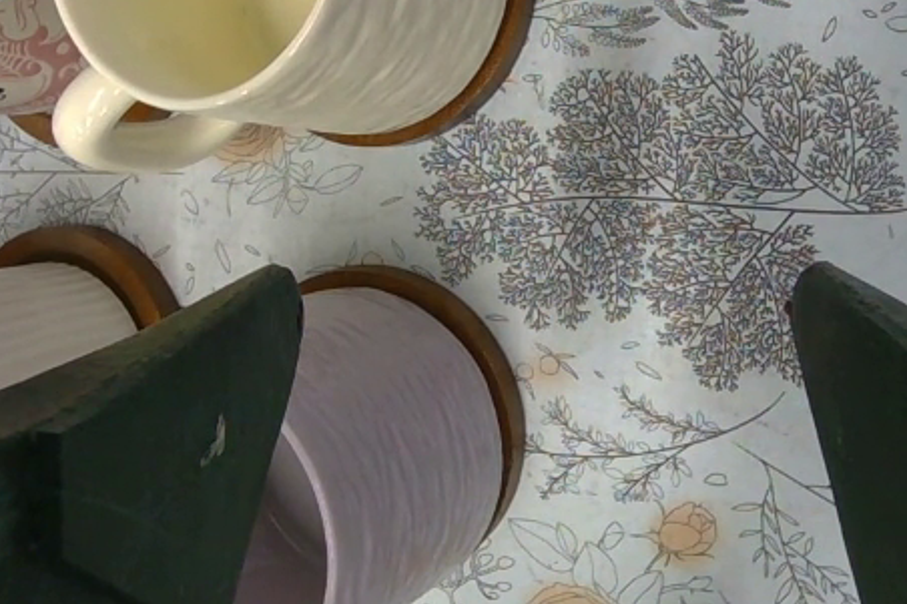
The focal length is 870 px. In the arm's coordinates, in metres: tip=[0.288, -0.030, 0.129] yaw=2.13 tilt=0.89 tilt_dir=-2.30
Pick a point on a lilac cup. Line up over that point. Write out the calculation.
Lilac cup: pixel (382, 470)
Going straight down, the gripper lands at: (682, 223)
Error right in the image ~ -0.062 m
Error up in the image ~ -0.057 m
Image right, in the arm's axes = (cos(yaw), sin(yaw)) = (cos(2.13), sin(2.13)) = (-0.531, 0.848)
Image up, in the arm's axes = (-sin(yaw), cos(yaw)) = (-0.848, -0.531)
Move = error right * image right + error up * image up = -0.062 * (-0.531, 0.848) + (-0.057) * (-0.848, -0.531) = (0.081, -0.022) m
New position = tip + move = (0.288, -0.030) + (0.081, -0.022) = (0.369, -0.052) m
Length of the move = sqrt(0.081**2 + (-0.022)**2) = 0.084 m
Lined up already (within 0.02 m)? 0.084 >= 0.02, so no
